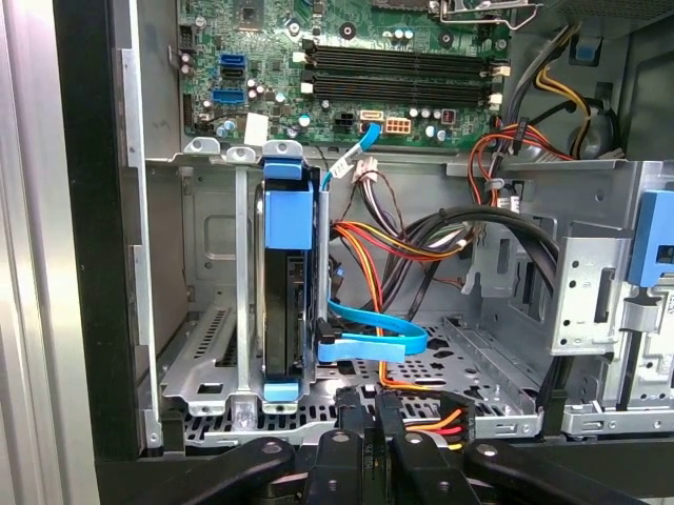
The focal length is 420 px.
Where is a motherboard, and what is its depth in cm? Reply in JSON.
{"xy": [317, 68], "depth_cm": 31.0}
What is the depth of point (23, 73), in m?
0.310
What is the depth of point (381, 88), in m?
0.319
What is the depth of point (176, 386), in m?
0.212
